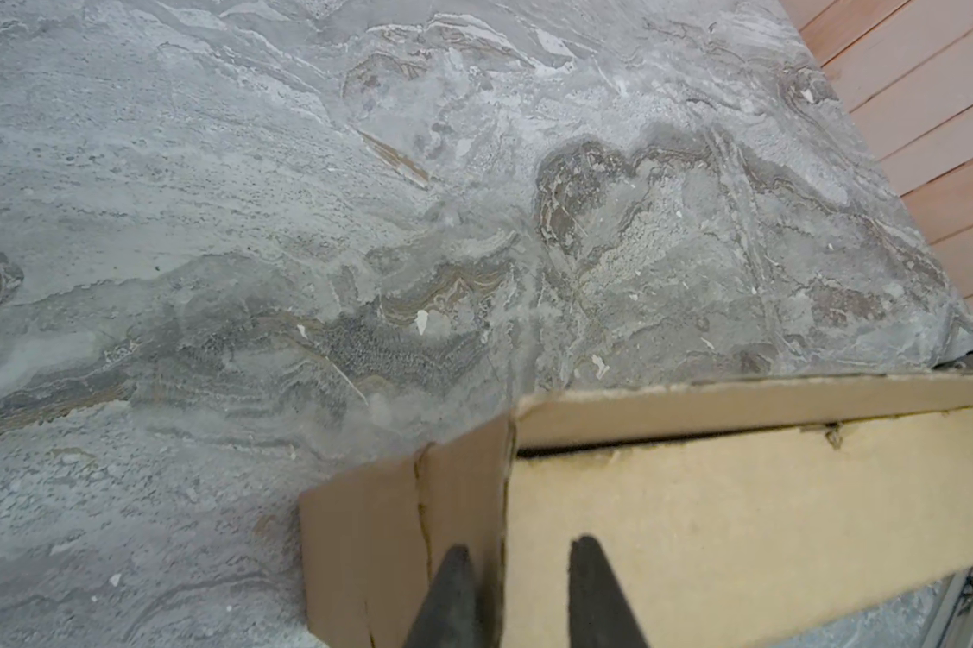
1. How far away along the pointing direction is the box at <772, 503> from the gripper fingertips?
5 cm
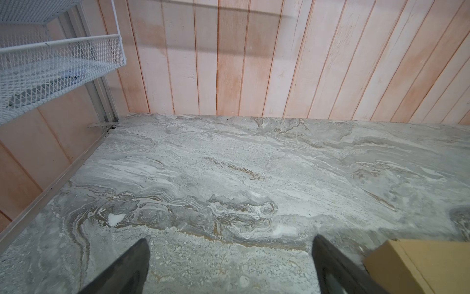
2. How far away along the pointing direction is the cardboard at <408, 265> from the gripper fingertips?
3 cm
